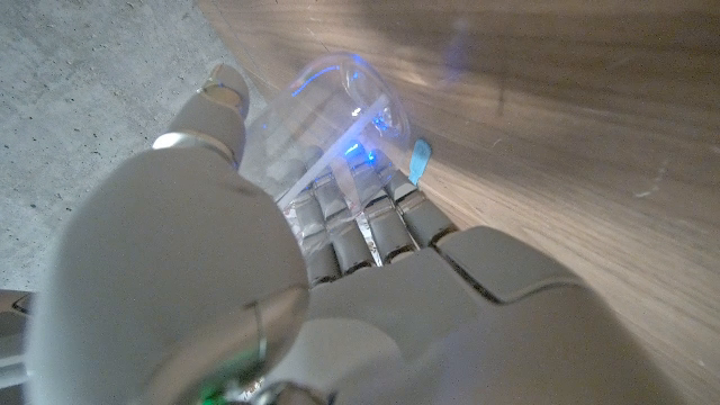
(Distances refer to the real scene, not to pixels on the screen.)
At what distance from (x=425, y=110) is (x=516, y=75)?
67mm

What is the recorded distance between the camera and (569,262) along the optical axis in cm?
15.2

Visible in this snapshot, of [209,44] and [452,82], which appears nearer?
[452,82]

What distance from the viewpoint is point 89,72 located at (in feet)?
1.821

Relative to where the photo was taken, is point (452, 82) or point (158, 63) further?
point (158, 63)

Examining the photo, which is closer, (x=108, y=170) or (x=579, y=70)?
(x=579, y=70)

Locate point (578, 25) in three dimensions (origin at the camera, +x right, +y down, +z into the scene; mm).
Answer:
(68, -51, 76)

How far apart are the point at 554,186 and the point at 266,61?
0.441 metres

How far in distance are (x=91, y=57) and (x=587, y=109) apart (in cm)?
84.1

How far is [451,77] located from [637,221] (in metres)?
0.096

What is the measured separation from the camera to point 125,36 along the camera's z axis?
1.839 feet

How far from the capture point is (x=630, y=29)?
0.225 ft

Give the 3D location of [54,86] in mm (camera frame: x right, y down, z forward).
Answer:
(-636, -238, 536)

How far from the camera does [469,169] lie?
169 millimetres

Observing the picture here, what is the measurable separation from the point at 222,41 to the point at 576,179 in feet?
2.584

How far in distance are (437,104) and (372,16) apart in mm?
59

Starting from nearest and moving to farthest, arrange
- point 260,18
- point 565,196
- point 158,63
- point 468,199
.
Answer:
1. point 565,196
2. point 468,199
3. point 260,18
4. point 158,63

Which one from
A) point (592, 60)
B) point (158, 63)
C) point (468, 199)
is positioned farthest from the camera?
point (158, 63)

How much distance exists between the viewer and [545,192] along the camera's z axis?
13.1cm

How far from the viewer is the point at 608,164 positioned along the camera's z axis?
9.6cm

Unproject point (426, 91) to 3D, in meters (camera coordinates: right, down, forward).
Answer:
(0.043, -0.064, 0.151)

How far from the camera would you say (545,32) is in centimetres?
8.4

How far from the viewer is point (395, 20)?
0.133m
